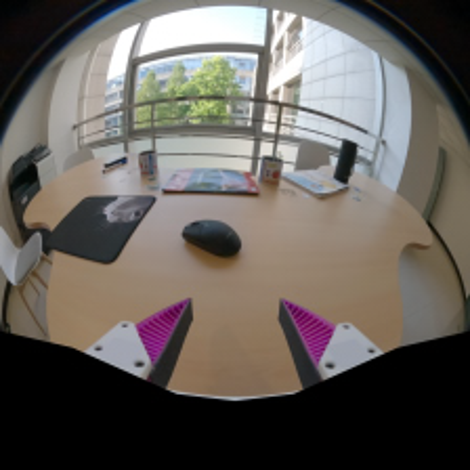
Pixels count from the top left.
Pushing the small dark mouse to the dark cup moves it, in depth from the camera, farther
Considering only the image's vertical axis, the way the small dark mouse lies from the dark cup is down.
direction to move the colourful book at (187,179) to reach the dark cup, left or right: right
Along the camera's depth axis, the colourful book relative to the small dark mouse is farther.
